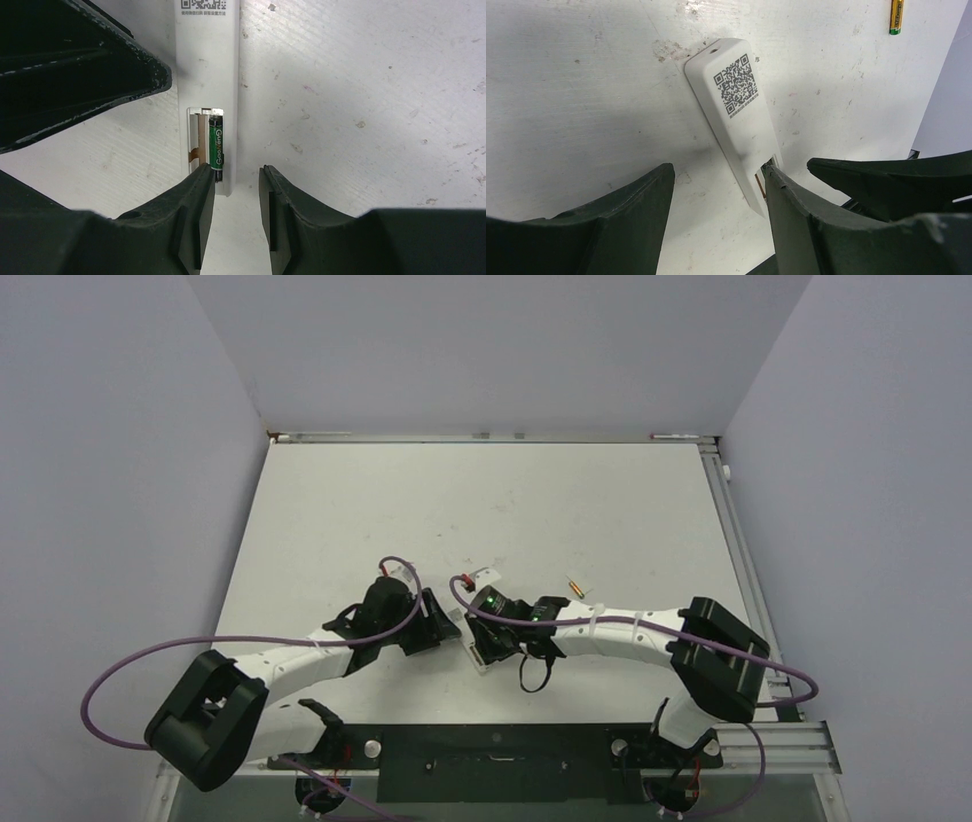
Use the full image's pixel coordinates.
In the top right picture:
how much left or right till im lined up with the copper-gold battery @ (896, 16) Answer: Right 196 mm.
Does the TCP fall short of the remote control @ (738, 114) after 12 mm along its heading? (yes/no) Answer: Yes.
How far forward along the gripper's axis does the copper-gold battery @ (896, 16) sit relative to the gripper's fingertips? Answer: 208 mm.
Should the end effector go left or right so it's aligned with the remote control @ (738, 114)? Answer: Right.
